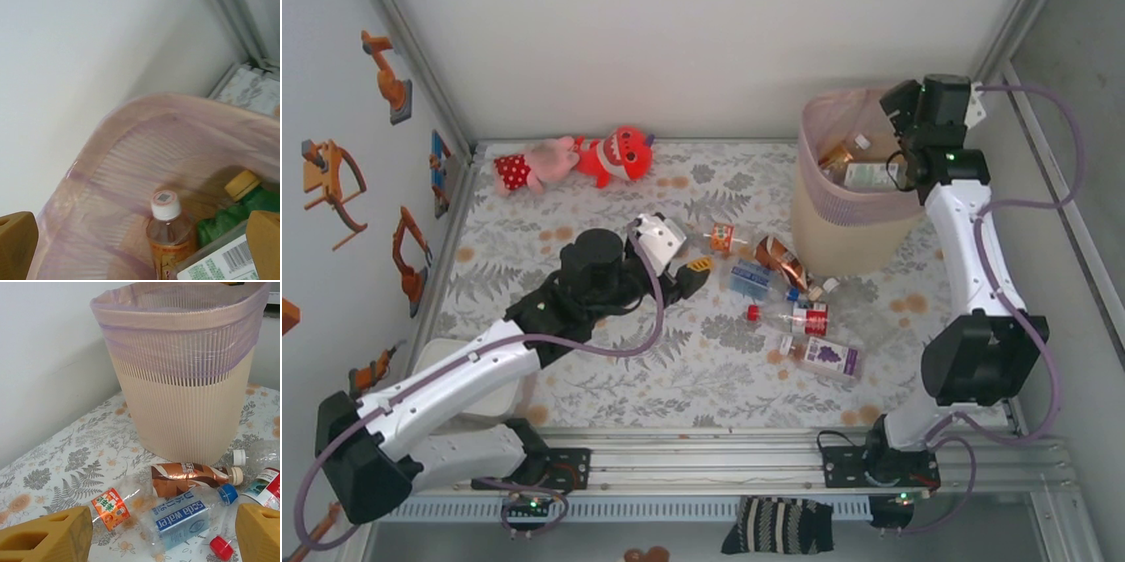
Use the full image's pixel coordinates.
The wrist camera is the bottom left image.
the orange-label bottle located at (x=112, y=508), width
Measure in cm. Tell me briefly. Around 4.1cm across.
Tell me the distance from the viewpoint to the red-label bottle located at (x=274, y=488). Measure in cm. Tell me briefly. Roughly 34.9cm from the viewpoint.
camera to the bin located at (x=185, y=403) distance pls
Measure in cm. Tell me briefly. 36.3cm.
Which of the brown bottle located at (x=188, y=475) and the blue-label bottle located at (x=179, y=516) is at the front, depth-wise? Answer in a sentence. Pretty sure it's the blue-label bottle.
